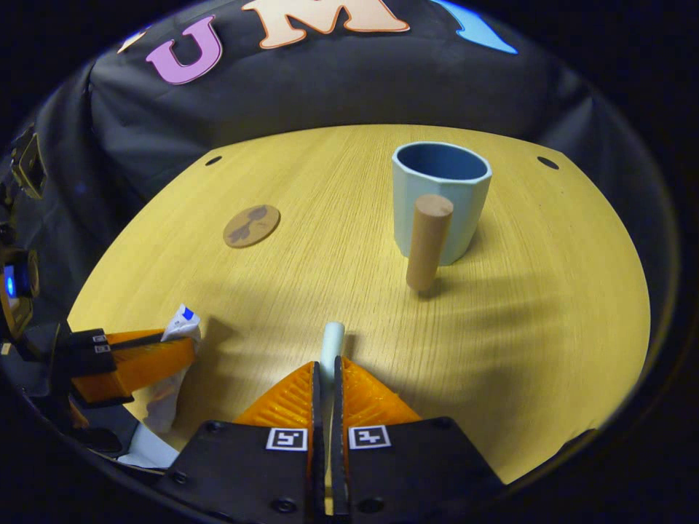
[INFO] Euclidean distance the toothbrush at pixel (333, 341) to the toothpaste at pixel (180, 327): 124 mm
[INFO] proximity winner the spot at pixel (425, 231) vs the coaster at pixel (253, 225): the spot at pixel (425, 231)
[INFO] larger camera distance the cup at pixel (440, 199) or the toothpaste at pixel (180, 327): the toothpaste
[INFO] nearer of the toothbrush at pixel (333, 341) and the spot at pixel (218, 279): the toothbrush at pixel (333, 341)
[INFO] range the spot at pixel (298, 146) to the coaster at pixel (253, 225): 287 mm
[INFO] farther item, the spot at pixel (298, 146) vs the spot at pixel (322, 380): the spot at pixel (298, 146)
